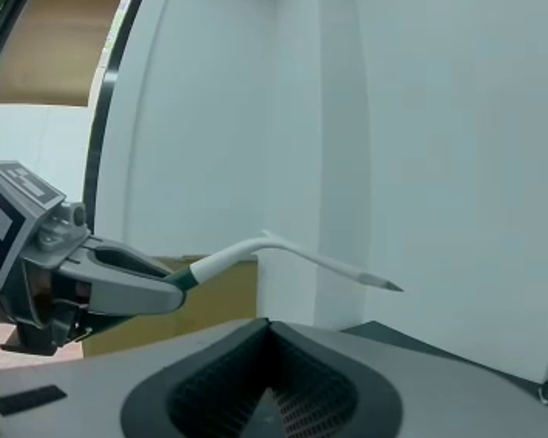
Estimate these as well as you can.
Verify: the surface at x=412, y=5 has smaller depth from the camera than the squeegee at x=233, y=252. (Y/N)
N

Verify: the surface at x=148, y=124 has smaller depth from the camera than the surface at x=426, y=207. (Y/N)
N

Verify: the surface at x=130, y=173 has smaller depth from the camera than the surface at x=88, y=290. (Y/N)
N

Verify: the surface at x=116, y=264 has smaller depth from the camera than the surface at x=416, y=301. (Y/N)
Y

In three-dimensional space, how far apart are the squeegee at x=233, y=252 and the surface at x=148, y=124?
33.4 inches

